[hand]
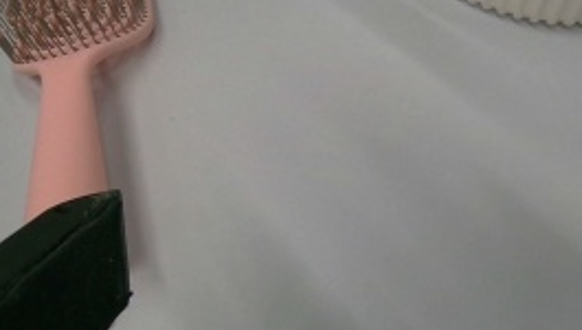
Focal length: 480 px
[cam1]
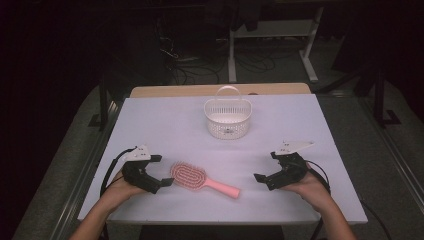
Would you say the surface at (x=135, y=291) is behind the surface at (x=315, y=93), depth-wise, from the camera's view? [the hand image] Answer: no
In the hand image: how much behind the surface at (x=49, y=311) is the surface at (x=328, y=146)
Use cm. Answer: 12.8 centimetres
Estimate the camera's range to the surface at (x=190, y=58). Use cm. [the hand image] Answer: 23.2 centimetres
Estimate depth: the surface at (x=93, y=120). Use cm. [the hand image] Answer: 19.2 centimetres
